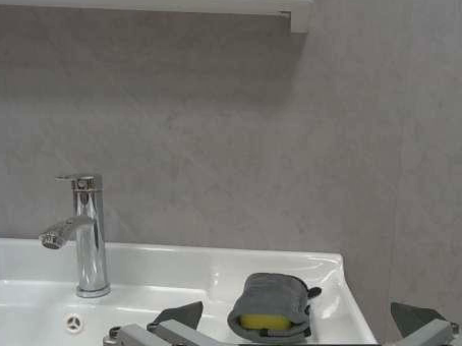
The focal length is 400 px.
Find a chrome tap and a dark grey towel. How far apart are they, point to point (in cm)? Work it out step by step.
Chrome tap: pixel (87, 225), depth: about 59.7 cm
Dark grey towel: pixel (277, 294), depth: about 53.3 cm
Difference in the image plane: about 30.2 cm
Depth difference = 59.7 - 53.3 = 6.4 cm
Total distance = sqrt(difference in the image plane^2 + depth difference^2) = sqrt(30.2^2 + 6.4^2) = 30.9 cm
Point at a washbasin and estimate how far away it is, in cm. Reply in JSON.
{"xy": [31, 335], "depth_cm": 57.9}
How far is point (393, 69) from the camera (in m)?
0.648
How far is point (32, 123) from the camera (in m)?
0.673
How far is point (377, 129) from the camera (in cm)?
66.3
